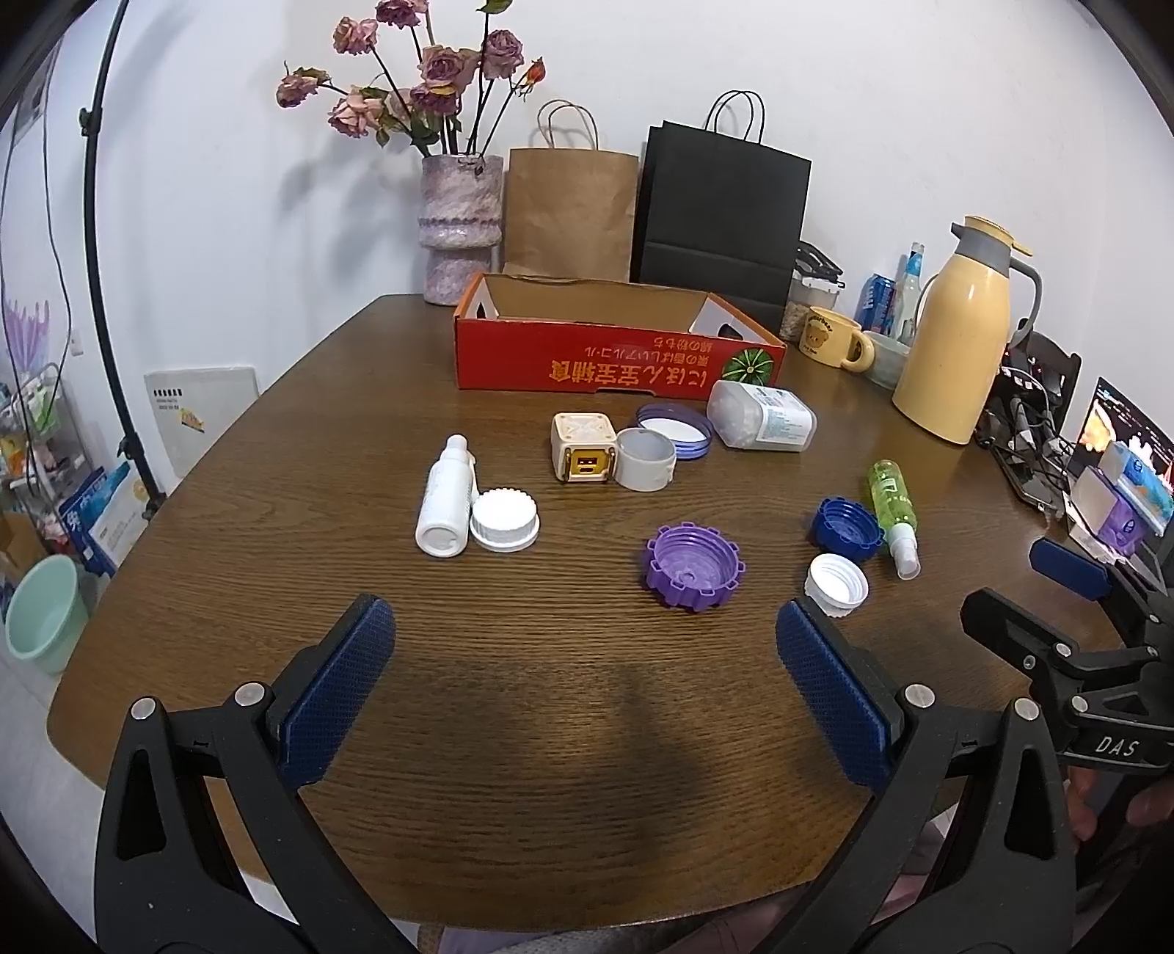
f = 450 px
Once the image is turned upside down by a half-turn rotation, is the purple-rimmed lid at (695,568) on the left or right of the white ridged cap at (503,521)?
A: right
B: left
B
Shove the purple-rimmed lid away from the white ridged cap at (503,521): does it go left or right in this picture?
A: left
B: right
B
